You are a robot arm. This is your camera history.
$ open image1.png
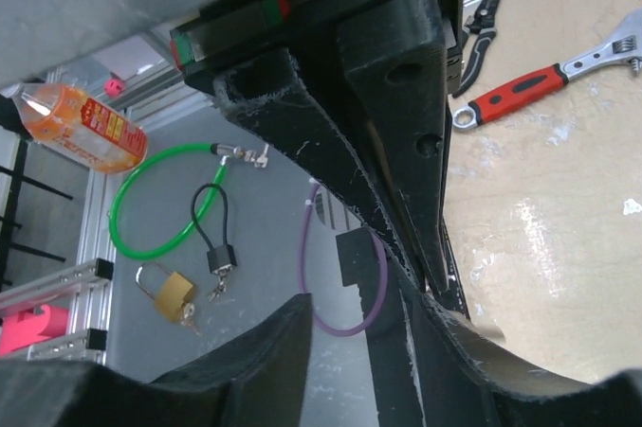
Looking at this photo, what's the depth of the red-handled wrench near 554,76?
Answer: About 46.0 centimeters from the camera.
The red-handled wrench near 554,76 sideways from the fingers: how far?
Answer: About 21.4 centimeters right, I think.
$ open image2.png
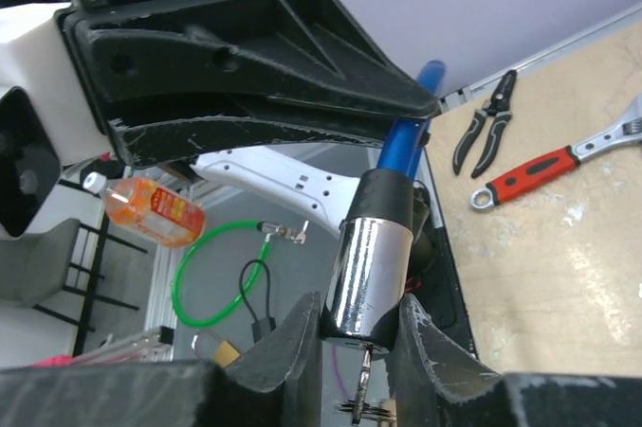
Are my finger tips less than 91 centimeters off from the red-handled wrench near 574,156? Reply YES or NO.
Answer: YES
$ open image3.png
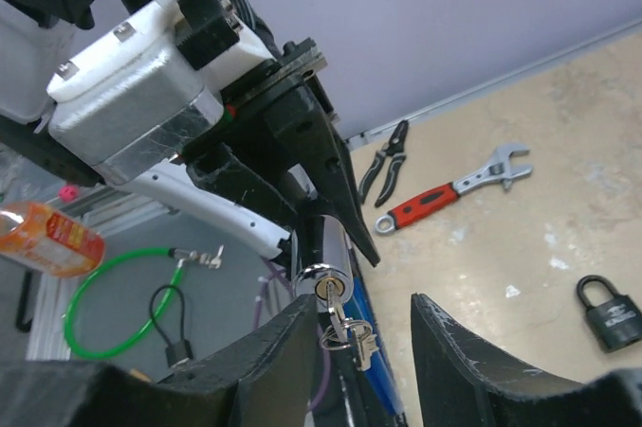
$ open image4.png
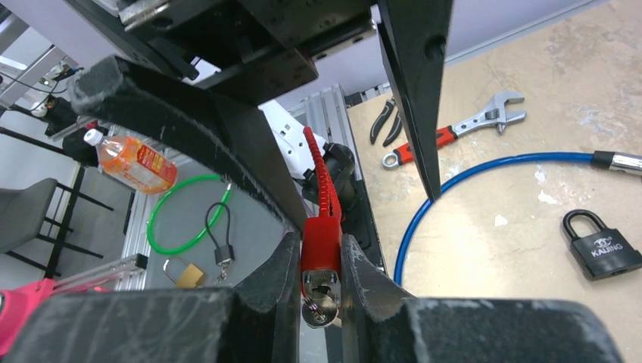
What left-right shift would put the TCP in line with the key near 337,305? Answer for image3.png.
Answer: For the key near 337,305: 1.0 centimeters left.
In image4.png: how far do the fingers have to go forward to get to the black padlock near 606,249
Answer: Estimated 12.7 centimeters.
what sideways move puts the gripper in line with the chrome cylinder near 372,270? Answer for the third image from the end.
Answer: My estimate is 0.4 centimeters right.
